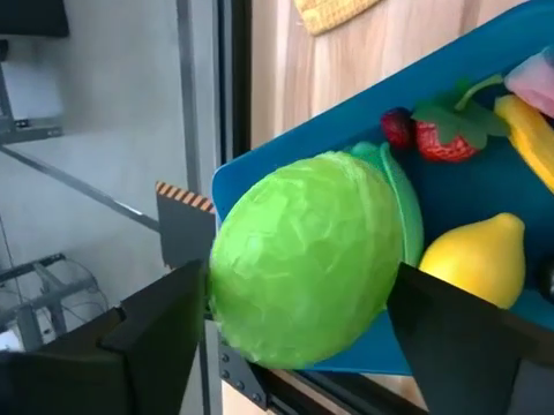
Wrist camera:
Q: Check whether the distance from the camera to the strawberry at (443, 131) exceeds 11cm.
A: yes
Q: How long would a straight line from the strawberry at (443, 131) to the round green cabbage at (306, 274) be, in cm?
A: 11.9
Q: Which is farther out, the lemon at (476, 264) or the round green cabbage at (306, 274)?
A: lemon
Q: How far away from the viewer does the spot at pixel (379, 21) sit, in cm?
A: 20.6
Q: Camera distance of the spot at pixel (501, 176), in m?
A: 0.184
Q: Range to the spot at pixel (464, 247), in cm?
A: 16.3
